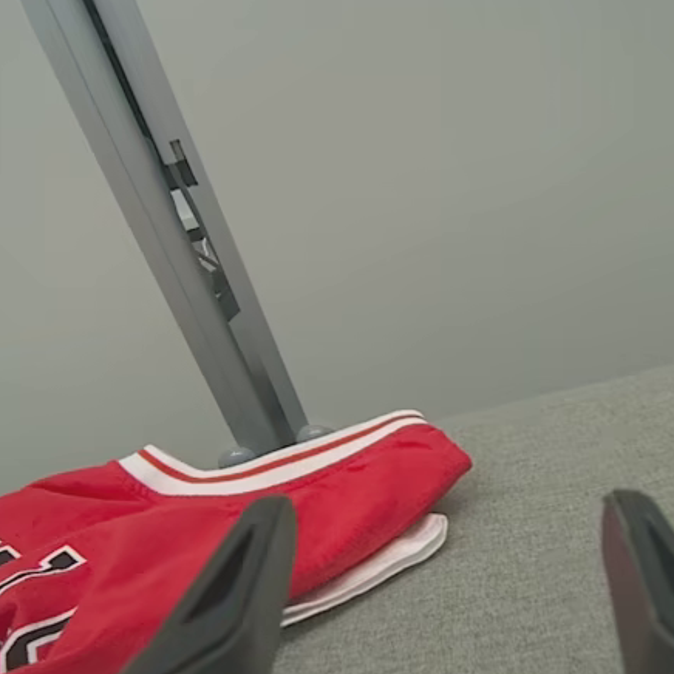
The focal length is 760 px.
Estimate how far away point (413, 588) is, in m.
0.256
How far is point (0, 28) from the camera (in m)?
0.526
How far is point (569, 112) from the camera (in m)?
0.545
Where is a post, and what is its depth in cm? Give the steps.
Position in the image: (139, 139)
Edges: (91, 151), (181, 113)
Size in the image = √((181 - 91)² + (151 - 113)²) = 98 px
True size ≈ 7.3 cm
Distance = focal length · true size / size in the image = 760 · 7.3 / 98 = 56.6 cm
